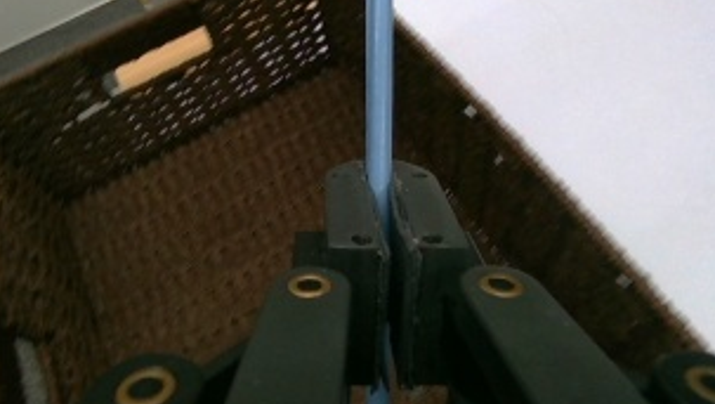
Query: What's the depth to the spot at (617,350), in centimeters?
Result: 25.0
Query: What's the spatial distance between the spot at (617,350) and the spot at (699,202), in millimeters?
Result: 159
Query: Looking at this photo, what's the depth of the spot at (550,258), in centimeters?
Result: 26.3
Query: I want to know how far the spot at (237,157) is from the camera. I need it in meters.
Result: 0.398
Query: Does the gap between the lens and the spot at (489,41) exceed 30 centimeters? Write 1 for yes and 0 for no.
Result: 1
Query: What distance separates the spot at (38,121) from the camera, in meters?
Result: 0.331
